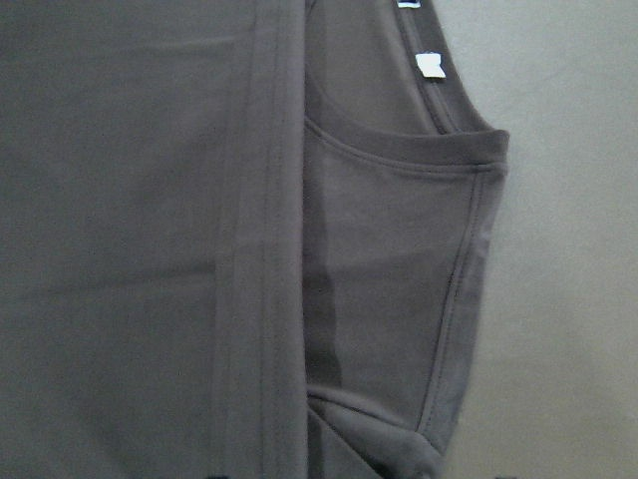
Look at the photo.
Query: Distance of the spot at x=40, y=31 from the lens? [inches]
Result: It's roughly 12.0in from the lens.
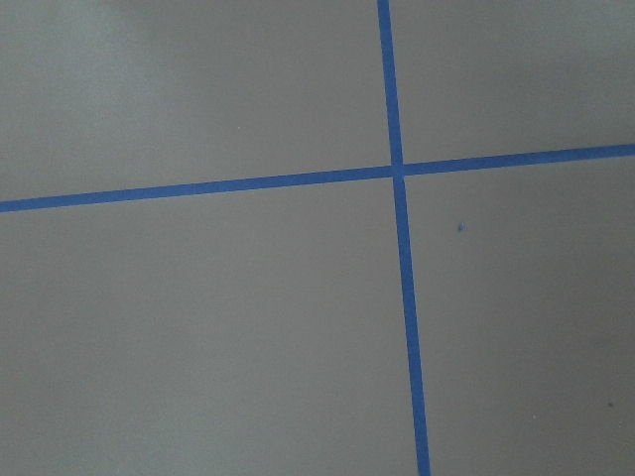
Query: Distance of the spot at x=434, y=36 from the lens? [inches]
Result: It's roughly 15.8in from the lens.
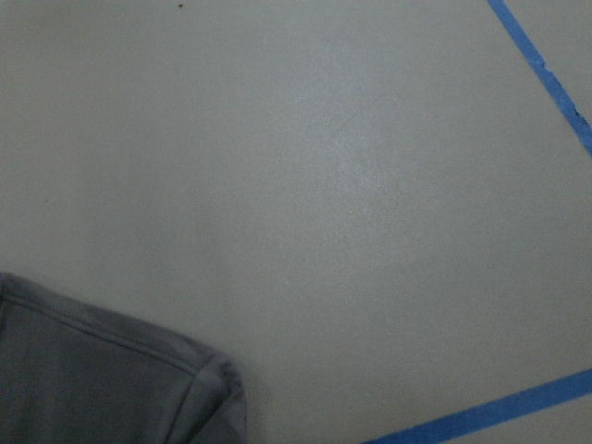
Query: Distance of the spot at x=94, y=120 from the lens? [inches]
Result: It's roughly 11.6in from the lens.
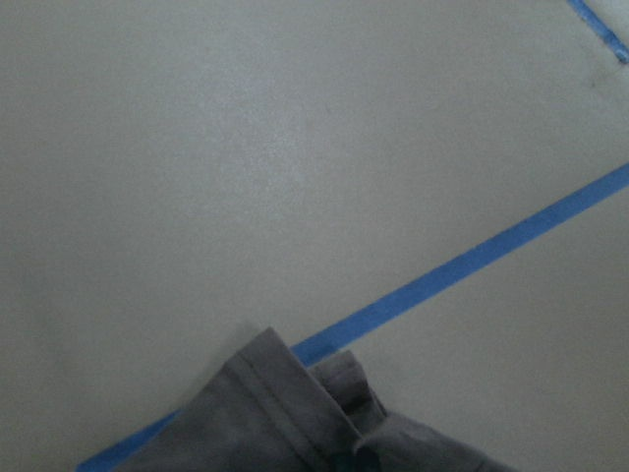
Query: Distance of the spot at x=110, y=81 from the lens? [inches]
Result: It's roughly 8.9in from the lens.
